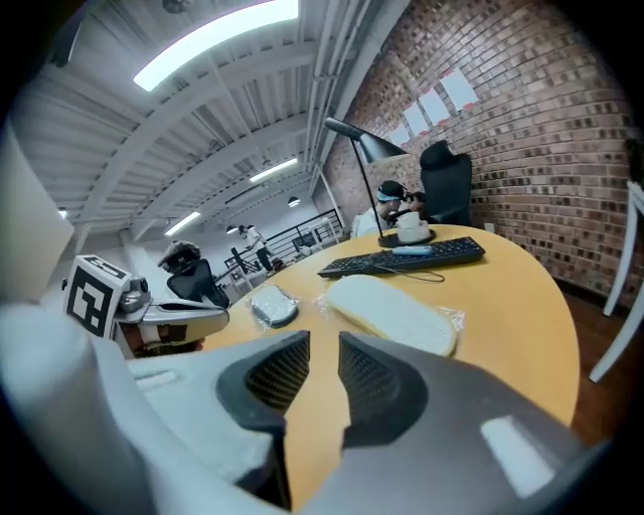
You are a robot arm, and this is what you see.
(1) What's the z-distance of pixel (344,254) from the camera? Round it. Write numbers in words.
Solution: sixty-seven centimetres
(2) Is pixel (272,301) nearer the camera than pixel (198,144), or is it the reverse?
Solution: pixel (272,301)
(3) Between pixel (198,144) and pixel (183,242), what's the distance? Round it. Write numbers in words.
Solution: two hundred six centimetres
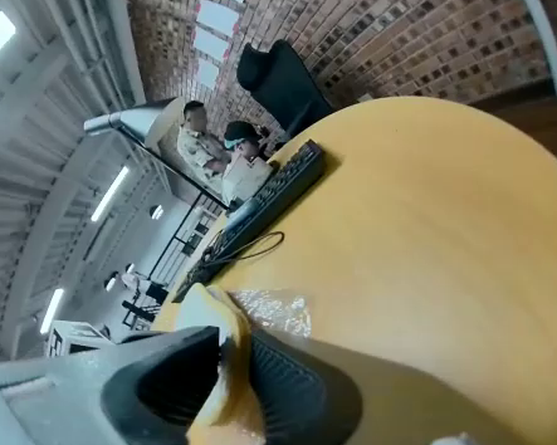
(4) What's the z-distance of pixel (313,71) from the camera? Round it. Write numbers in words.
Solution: one hundred thirteen centimetres
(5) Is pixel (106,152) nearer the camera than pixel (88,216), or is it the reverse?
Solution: pixel (106,152)
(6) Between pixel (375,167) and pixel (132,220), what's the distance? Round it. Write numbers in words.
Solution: five hundred twenty-eight centimetres
